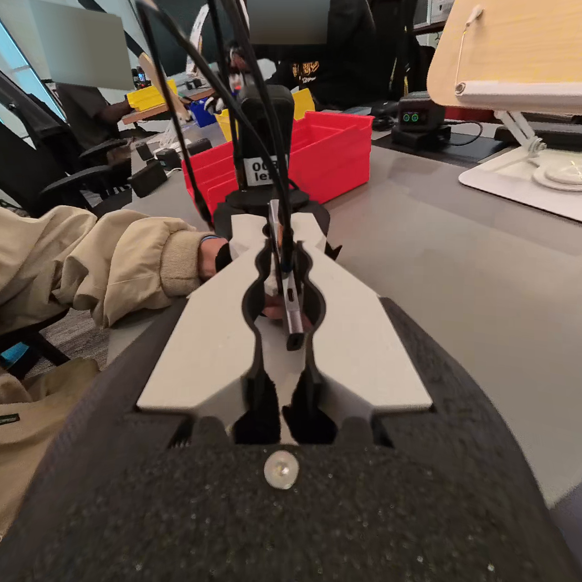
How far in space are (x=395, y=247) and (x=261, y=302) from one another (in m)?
0.288

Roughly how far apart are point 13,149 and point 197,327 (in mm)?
1612

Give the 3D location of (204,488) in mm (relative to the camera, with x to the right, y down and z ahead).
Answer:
(-14, 32, 50)

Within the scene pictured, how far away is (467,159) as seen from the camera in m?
0.472

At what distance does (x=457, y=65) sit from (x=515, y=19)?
6.1 cm

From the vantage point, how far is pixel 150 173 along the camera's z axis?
79.5cm

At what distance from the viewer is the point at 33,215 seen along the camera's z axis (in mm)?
1030

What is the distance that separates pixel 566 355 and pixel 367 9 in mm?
1341

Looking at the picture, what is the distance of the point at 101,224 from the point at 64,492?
0.388 m

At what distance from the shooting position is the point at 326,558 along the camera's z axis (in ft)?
0.143

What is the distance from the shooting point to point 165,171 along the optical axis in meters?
0.928

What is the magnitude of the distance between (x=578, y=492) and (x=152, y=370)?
9.17 inches

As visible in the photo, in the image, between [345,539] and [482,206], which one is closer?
[345,539]

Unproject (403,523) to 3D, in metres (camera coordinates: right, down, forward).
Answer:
(0.017, 0.035, 0.046)

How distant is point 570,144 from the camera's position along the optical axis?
0.401 m

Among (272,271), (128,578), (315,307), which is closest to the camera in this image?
(128,578)

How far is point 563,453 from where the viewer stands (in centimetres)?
18.2

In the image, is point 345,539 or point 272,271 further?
point 272,271

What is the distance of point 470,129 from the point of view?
0.556 metres

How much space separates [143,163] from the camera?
3.741ft

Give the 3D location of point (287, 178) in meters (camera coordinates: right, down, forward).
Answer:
(-0.002, -0.055, 0.134)

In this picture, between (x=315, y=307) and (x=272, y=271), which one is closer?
(x=315, y=307)

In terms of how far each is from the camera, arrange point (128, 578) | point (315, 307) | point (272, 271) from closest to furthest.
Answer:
1. point (128, 578)
2. point (315, 307)
3. point (272, 271)
